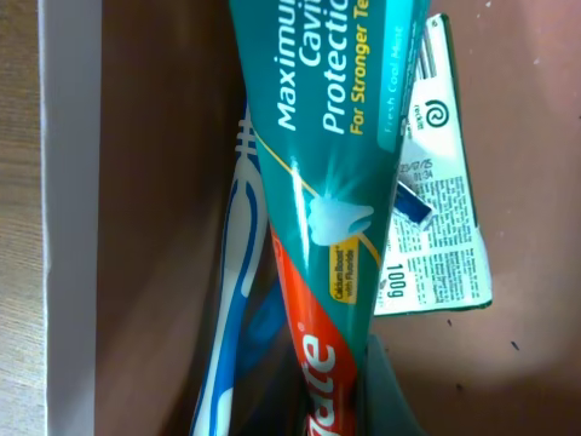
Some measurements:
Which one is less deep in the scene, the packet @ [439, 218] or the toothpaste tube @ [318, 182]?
toothpaste tube
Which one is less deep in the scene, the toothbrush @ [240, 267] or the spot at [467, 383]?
toothbrush @ [240, 267]
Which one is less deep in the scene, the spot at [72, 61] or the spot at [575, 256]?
spot at [72, 61]
